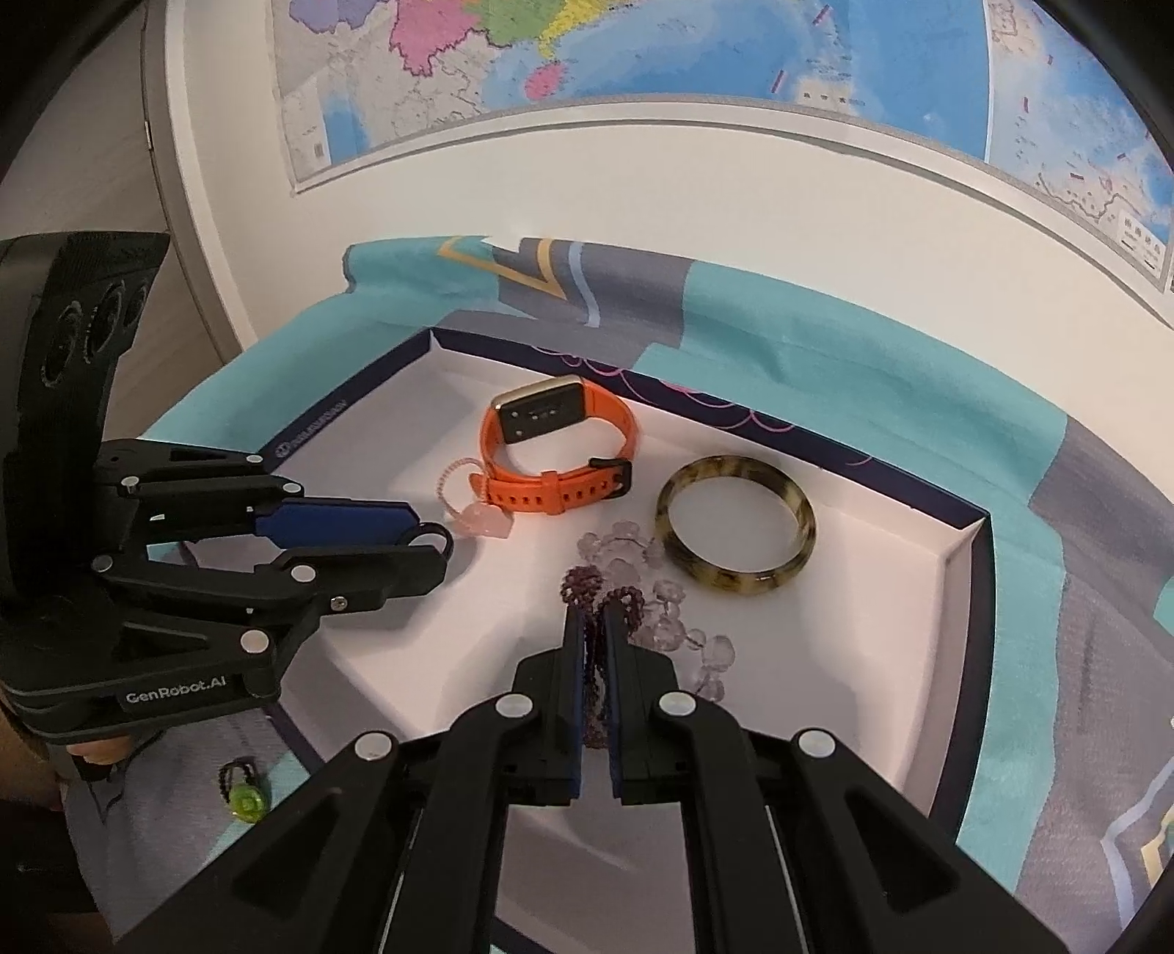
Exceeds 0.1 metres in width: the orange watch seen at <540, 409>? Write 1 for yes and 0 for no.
0

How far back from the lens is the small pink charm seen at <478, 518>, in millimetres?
~166 millimetres.

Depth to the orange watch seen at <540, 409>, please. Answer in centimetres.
~20 centimetres.

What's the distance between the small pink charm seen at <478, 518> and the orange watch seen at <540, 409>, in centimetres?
~6 centimetres.

